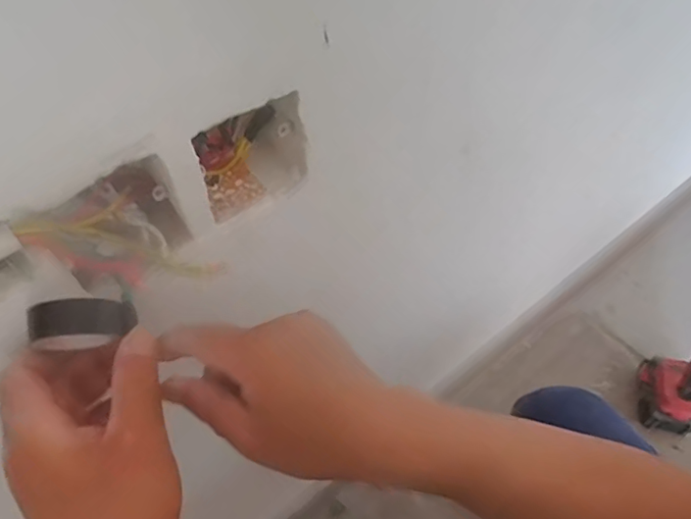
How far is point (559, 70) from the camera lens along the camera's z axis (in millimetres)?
1621

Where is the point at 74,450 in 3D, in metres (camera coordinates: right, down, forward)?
(-0.121, 0.086, 0.239)

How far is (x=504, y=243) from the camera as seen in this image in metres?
2.031

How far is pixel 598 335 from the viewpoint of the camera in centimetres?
96.5

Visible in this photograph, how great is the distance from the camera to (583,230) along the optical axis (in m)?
1.912

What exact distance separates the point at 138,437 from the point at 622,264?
996 mm

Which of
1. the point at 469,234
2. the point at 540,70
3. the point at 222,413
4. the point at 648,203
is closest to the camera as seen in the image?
the point at 222,413

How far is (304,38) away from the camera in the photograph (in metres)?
0.995

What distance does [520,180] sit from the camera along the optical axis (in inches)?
74.32

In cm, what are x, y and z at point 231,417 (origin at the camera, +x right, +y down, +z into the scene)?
(-5.8, 8.0, 27.5)

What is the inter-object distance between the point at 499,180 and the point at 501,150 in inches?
4.43

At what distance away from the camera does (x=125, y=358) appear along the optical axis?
272 millimetres

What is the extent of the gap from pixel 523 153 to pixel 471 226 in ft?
1.003

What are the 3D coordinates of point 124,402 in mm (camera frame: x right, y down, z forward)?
(-106, 69, 258)

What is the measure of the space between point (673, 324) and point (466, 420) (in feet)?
2.653

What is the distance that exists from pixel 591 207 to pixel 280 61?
126.5cm

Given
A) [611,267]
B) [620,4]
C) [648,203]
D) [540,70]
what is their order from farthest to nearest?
1. [648,203]
2. [540,70]
3. [620,4]
4. [611,267]

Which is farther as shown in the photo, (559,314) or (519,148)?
(519,148)

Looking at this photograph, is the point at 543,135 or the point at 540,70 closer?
the point at 540,70

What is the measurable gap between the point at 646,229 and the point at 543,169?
90.2 cm

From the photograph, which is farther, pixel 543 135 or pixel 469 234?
pixel 469 234

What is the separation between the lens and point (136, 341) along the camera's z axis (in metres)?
0.280

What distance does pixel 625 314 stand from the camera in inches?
39.07
